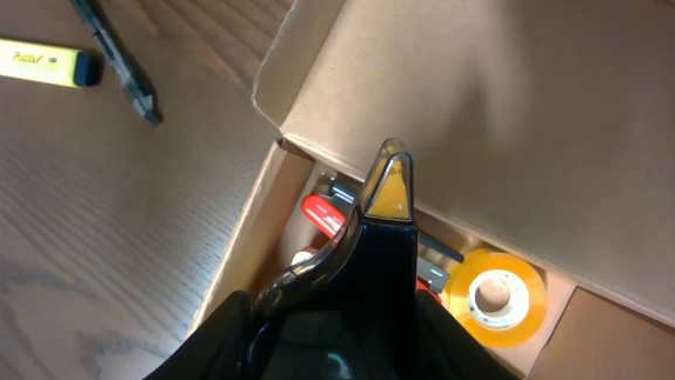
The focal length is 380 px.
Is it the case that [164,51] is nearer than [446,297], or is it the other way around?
[446,297]

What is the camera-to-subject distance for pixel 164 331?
263mm

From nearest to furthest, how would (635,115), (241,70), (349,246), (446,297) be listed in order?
(349,246)
(635,115)
(446,297)
(241,70)

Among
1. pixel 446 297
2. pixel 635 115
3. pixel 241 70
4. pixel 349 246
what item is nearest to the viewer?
pixel 349 246

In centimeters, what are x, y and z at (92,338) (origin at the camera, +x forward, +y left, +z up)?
(26.7, 17.5, -10.6)

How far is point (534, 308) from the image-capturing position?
228 mm

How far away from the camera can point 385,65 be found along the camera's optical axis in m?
0.15

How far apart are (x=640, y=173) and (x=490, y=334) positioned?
126 mm

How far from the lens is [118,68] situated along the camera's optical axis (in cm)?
25.3

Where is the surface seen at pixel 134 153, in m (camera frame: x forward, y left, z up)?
(0.262, 0.143, 0.026)

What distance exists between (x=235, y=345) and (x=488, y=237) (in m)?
0.11

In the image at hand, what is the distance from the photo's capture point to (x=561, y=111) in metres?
0.15

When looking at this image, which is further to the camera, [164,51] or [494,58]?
[164,51]

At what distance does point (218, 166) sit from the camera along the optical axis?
25.8 centimetres

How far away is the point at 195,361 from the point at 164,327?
232 mm

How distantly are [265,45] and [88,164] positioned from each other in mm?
151

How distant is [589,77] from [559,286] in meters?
0.14

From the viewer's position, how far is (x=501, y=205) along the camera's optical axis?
15.0cm

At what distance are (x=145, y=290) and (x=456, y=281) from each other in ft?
0.69

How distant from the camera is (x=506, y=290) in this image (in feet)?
0.77

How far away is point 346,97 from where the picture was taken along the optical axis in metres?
0.15

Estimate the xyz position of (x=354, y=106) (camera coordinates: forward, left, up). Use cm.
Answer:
(15.1, -0.7, 3.3)

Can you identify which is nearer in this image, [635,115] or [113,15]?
[635,115]
